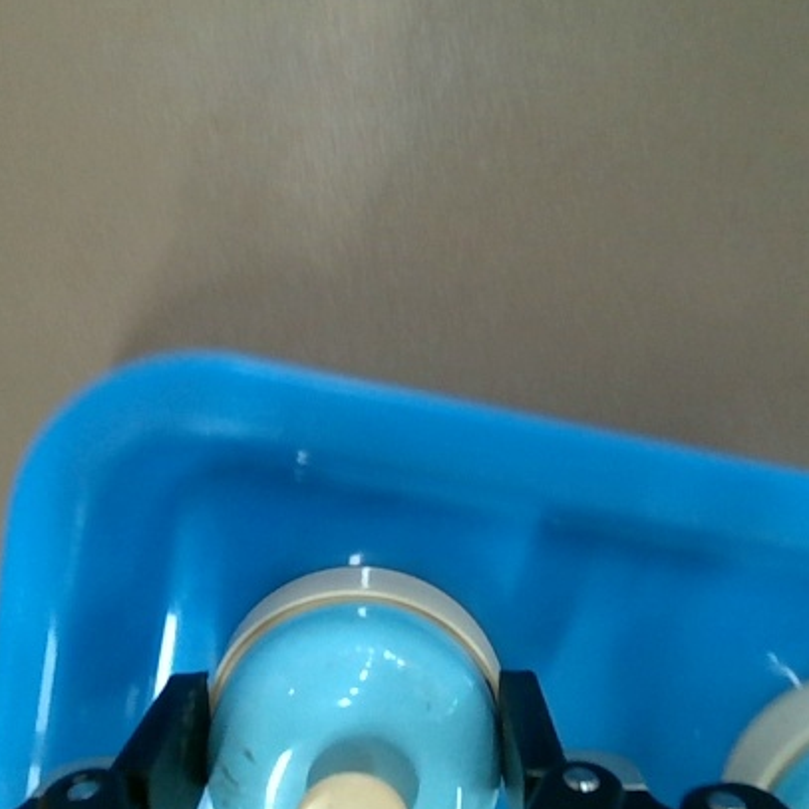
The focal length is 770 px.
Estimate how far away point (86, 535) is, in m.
0.14
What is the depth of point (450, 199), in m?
0.16
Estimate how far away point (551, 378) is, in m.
0.16
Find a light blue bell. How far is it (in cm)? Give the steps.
Position in the image: (358, 692)
Edges: (211, 731), (497, 731)
Span in pixels = 497 - 211 = 286 px
Real span ~ 5.3 cm
Distance = focal length * real span / span in pixels = 770 * 5.3 / 286 = 14.3 cm
